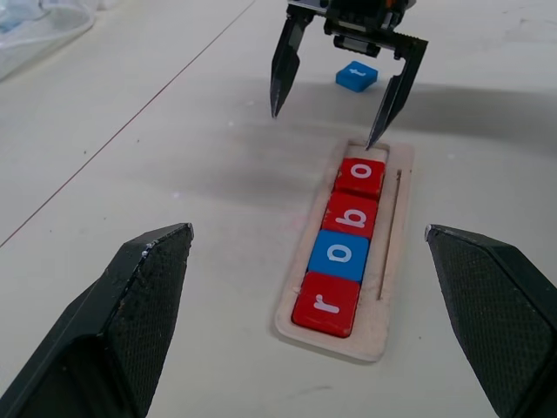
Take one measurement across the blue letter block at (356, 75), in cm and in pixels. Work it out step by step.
Physical span ≈ 3.2 cm
Edges: (341, 69), (372, 83)
Span in the image = √((372 - 341)² + (83 - 69)²) = 34 px
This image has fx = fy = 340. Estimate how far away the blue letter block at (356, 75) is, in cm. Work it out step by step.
Depth = focal length · physical span / span in the image = 340 · 3.2 / 34 = 32.0 cm
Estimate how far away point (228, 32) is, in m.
0.393
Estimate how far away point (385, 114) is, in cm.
22.7
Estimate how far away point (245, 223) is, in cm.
21.8
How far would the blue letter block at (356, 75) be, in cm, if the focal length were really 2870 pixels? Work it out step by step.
Depth = focal length · physical span / span in the image = 2870 · 3.2 / 34 = 270.1 cm
